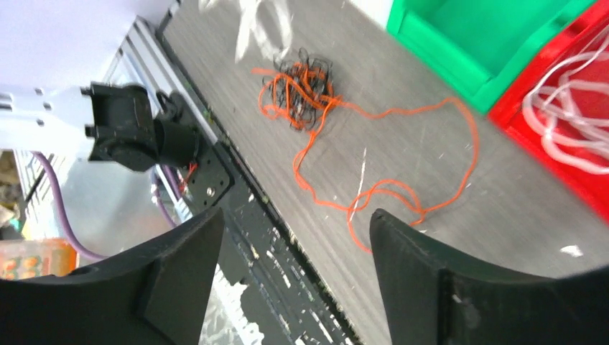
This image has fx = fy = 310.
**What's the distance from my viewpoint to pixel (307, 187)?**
355 mm.

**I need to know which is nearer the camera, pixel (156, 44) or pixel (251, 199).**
Pixel (251, 199).

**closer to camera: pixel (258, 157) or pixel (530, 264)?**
Pixel (530, 264).

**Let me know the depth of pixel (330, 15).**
357 mm.

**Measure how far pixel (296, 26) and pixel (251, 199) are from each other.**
222 mm.

